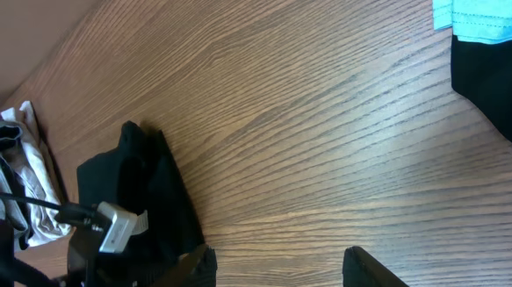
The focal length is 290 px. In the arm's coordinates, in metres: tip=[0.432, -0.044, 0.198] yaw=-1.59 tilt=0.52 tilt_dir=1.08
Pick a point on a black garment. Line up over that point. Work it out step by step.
Black garment: pixel (506, 74)
Spot straight below the gripper: (376, 155)
Gap right in the picture ≈ 0.088 m
Gap up in the picture ≈ 0.072 m
Picture right, in the arm's axes = (cos(yaw), sin(yaw)) = (cos(-1.59), sin(-1.59)) = (-0.019, -1.000)
Picture up, in the arm's axes = (-sin(yaw), cos(yaw)) = (1.000, -0.019)
Move = gap right × picture right + gap up × picture up = 0.088 × (-0.019, -1.000) + 0.072 × (1.000, -0.019) = (0.070, -0.089) m
New position = tip + move = (0.432, -0.044) + (0.070, -0.089) = (0.502, -0.133) m
Length of the move = √(0.070² + (-0.089)²) = 0.113 m
Lined up to begin with (within 0.02 m)? 0.113 ≥ 0.02, so no
